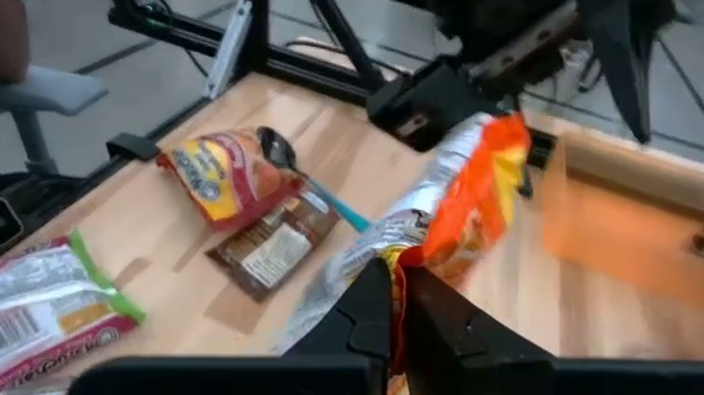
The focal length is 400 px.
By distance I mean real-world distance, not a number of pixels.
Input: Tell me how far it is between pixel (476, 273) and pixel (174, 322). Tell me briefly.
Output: Straight line: 295 millimeters.
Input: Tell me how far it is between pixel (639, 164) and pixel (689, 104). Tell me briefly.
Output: Straight line: 3248 millimeters.
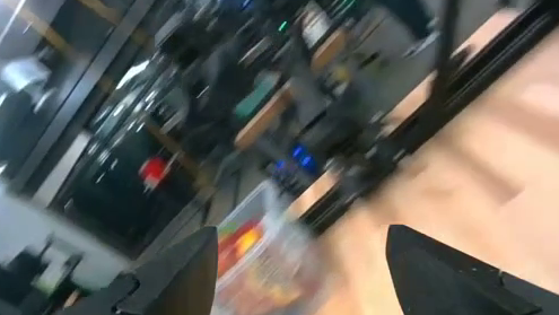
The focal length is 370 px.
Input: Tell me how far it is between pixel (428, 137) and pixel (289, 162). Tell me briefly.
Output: Straight line: 1448 millimeters.
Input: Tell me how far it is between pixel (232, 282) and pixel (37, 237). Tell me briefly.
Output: Straight line: 4759 millimeters.
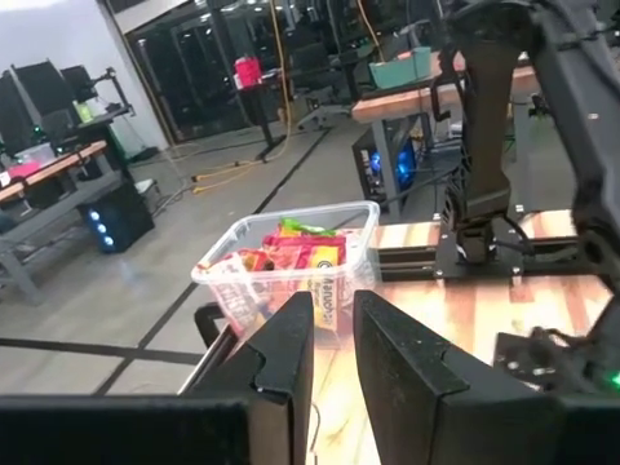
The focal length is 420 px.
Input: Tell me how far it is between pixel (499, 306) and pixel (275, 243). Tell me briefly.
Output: Straight line: 321 millimeters.
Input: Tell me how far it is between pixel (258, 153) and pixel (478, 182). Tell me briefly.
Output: Straight line: 4426 millimeters.
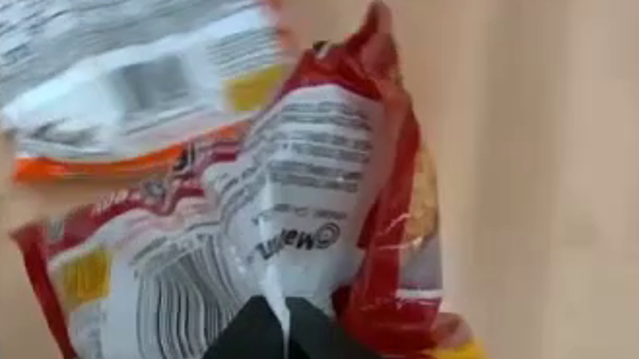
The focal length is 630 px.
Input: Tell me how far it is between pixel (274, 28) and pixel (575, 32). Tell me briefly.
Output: Straight line: 137 millimeters.
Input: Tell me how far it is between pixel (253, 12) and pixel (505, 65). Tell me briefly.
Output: Straight line: 114 millimeters.
